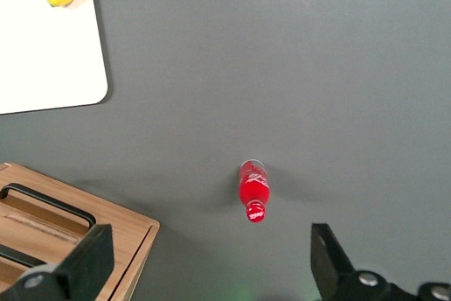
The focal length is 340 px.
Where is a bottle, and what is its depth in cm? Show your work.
Pixel: (253, 189)
Opposite edges: (239, 191), (270, 191)
Size in the image = 270 − 239 = 31 px
Real size ≈ 5.2 cm
Depth = focal length × real size ÷ size in the image = 340 × 5.2 ÷ 31 = 57.0 cm
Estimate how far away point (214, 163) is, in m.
0.677
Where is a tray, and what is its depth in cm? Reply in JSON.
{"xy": [17, 43], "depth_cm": 64.6}
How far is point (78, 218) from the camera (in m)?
0.599
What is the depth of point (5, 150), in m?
0.682
